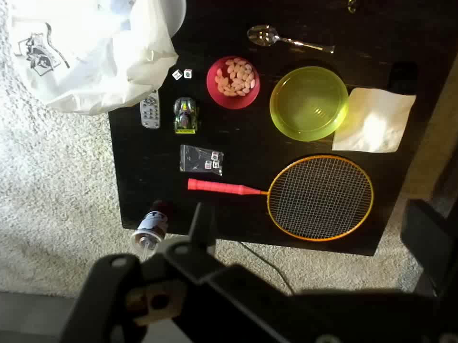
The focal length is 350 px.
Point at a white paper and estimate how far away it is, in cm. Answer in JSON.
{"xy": [375, 121], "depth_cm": 86.6}
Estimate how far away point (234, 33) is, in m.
0.778
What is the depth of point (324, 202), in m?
1.013
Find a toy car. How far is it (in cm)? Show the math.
Pixel: (185, 116)
Edge pixels: (186, 97), (186, 133)
Size in the image = 133 - 97 = 36 px
Actual size: about 8.8 cm
Distance = focal length * actual size / size in the image = 350 * 8.8 / 36 = 85.6 cm
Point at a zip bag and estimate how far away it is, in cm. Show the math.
Pixel: (199, 160)
Edge pixels: (179, 158), (222, 162)
Size in the image = sqrt((222 - 179)^2 + (162 - 158)^2) = 43 px
Actual size: about 11.5 cm
Distance = focal length * actual size / size in the image = 350 * 11.5 / 43 = 93.6 cm
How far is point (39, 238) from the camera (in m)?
1.734
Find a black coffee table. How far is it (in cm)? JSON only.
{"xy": [242, 138], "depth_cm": 91.0}
